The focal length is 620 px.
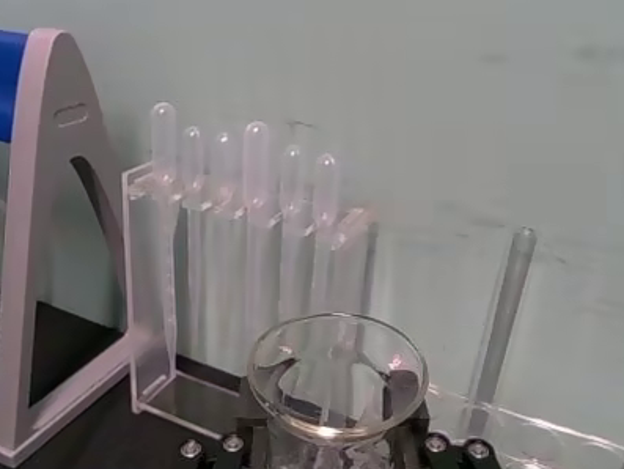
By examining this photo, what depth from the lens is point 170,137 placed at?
1.271ft

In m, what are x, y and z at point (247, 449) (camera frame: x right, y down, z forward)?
(-0.015, 0.049, 0.144)

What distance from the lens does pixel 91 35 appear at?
0.458m

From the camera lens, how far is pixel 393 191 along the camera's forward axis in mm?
396

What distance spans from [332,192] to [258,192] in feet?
0.159

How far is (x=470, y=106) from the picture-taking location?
1.163ft

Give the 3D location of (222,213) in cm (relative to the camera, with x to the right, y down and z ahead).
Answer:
(-5.4, -1.3, 37.6)

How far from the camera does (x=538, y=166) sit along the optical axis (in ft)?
1.151

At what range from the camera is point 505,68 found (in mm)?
339

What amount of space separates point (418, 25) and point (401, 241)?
136mm

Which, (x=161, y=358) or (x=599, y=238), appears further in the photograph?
(x=161, y=358)

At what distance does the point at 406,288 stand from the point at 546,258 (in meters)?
0.093

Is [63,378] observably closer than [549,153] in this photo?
No

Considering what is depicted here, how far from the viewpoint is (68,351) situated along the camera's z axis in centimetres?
52.6

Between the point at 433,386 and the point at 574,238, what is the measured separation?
145 millimetres

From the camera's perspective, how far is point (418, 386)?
0.508 feet

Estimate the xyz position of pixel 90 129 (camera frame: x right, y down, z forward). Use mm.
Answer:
(-146, -69, 401)

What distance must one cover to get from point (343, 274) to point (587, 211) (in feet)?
0.478

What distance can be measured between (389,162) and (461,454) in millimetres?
265

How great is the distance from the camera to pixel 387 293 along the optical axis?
0.426 metres

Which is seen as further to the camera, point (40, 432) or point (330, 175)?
point (40, 432)
